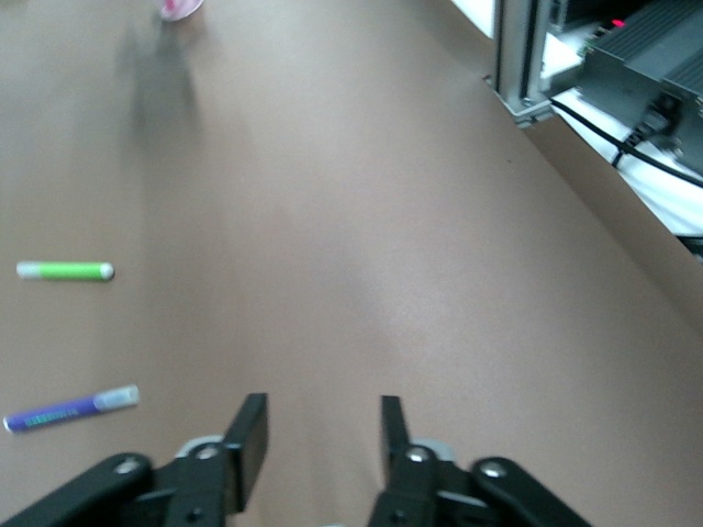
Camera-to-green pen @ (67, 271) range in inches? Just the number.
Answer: 18.3
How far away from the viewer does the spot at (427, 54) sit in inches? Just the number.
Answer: 20.7
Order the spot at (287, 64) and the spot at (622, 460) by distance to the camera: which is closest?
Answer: spot at (622, 460)
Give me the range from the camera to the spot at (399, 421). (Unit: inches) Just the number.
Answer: 5.4
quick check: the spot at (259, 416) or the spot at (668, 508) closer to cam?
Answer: spot at (259, 416)
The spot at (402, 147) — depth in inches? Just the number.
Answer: 18.0
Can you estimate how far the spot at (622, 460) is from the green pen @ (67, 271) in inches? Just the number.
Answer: 21.3
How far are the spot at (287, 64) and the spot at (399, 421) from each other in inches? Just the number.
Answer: 22.2
